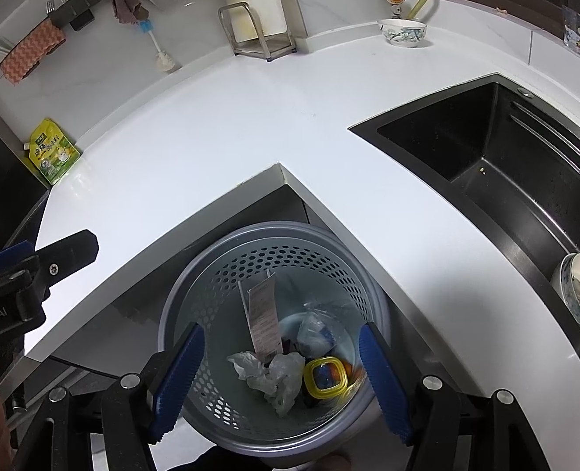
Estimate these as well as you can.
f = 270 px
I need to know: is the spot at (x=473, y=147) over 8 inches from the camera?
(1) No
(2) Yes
2
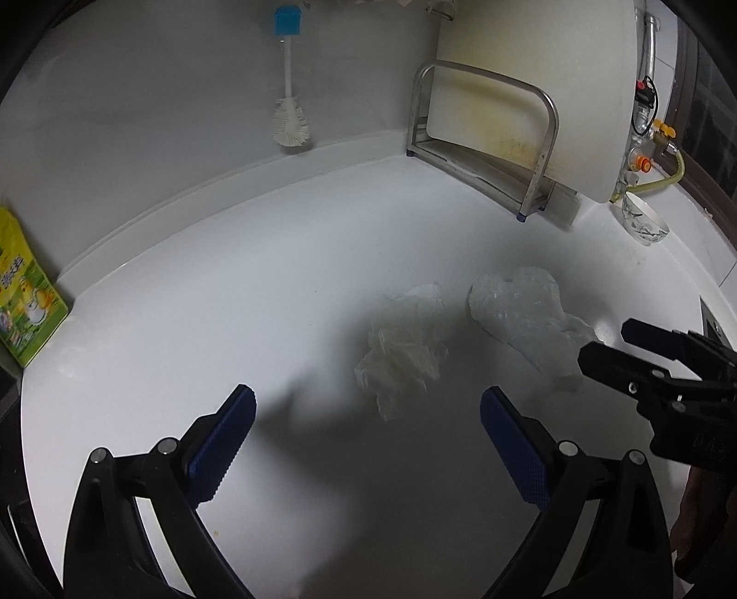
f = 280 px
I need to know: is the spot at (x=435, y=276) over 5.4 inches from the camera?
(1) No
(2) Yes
2
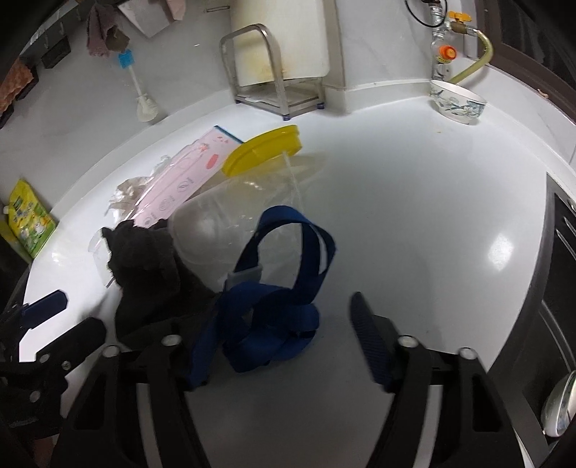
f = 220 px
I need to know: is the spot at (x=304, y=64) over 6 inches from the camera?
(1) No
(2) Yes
2
